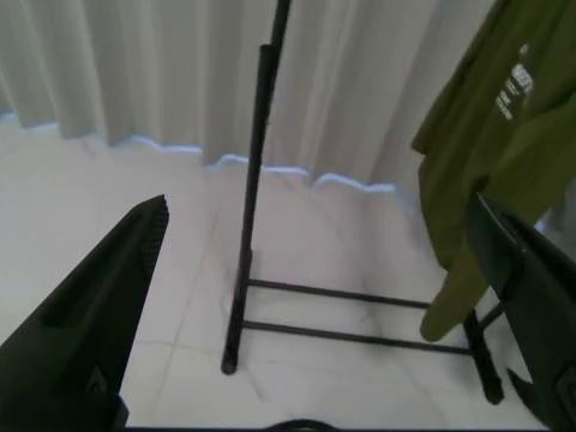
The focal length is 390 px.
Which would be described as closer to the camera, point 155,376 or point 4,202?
point 155,376

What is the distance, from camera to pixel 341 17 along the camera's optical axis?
3.914 ft

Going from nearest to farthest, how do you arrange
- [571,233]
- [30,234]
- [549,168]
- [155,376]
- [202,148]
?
[549,168] → [571,233] → [155,376] → [30,234] → [202,148]

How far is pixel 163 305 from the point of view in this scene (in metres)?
1.118

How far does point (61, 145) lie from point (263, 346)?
3.755 ft

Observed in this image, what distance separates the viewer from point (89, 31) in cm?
123.5

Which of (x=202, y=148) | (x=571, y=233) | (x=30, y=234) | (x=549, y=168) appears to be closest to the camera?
(x=549, y=168)

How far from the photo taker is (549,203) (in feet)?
1.789

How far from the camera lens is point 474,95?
766mm

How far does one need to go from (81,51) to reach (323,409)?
1374 millimetres

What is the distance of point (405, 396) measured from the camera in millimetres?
1041

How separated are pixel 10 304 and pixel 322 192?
3.653 ft

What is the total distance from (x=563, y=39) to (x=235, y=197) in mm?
1128

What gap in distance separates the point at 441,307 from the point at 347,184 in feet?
3.209

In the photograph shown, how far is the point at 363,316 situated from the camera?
119.8 cm

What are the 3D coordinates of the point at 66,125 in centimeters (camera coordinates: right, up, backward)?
(-86.8, 35.6, -150.6)

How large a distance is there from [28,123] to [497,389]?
189.7cm

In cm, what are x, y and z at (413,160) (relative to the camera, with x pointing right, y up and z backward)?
(49.2, 21.8, -152.1)

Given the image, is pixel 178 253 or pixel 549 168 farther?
pixel 178 253

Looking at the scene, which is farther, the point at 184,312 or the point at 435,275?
the point at 435,275

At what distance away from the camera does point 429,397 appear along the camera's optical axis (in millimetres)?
1050

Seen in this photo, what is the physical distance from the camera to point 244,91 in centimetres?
142.9

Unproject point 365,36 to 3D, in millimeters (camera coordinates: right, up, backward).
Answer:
(247, 570, -1230)
